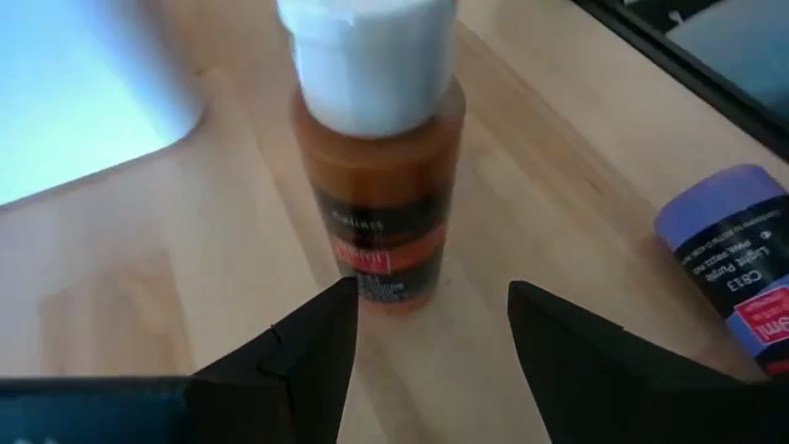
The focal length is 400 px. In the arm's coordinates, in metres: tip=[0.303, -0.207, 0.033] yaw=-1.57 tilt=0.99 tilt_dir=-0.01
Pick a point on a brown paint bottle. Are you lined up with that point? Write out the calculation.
Brown paint bottle: pixel (376, 185)
Spot straight below the gripper: (434, 295)
Offset right in the picture ≈ -0.015 m
Offset up in the picture ≈ -0.003 m
Picture right, in the arm's axes = (cos(yaw), sin(yaw)) = (cos(-1.57), sin(-1.57)) = (0.001, -1.000)
Picture up, in the arm's axes = (-sin(yaw), cos(yaw)) = (1.000, 0.001)
Move = offset right · picture right + offset up · picture up = -0.015 · (0.001, -1.000) + (-0.003) · (1.000, 0.001) = (-0.003, 0.015) m
Target = tip + move = (0.303, -0.207) + (-0.003, 0.015) = (0.300, -0.192) m
Length of the move = √((-0.003)² + 0.015²) = 0.015 m
Lined up (within 0.02 m)? 0.015 < 0.02, so yes
